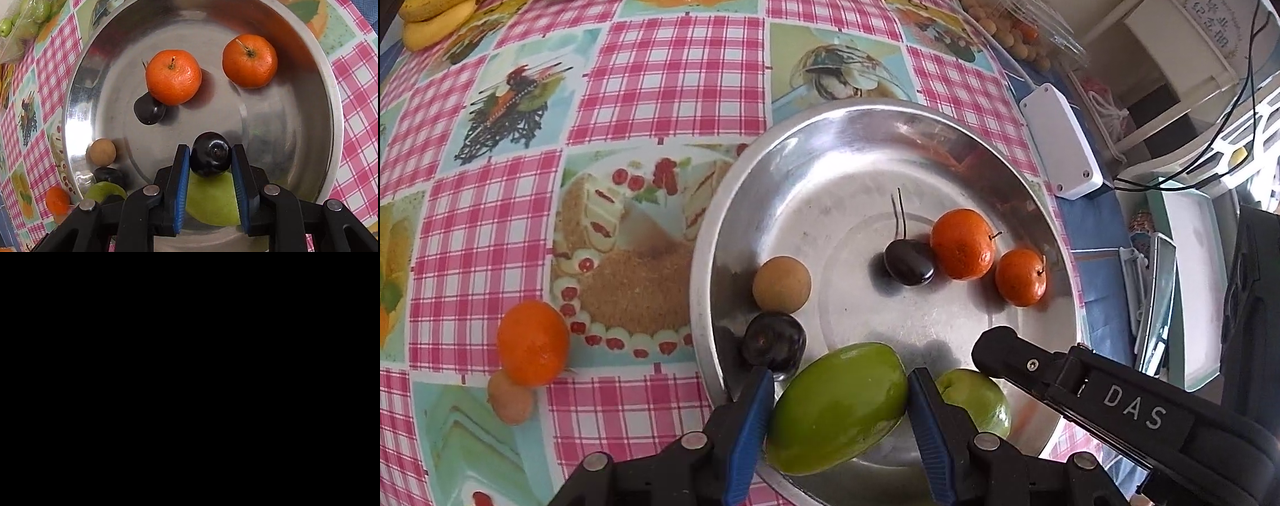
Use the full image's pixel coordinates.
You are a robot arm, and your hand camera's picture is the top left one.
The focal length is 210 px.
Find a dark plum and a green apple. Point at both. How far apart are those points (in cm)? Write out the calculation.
Dark plum: at (211, 159), depth ≈ 11.7 cm
Green apple: at (214, 199), depth ≈ 11.7 cm
Gap in the image plane ≈ 2.7 cm
Depth gap = 11.7 − 11.7 = 0.0 cm
Straight-line distance = √(gap in the image plane² + depth gap²) = √(2.7² + 0.0²) = 2.7 cm
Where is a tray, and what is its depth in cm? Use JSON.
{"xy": [311, 54], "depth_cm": 11.2}
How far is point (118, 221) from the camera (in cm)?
6.4
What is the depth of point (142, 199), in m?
0.070
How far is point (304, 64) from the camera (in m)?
0.122
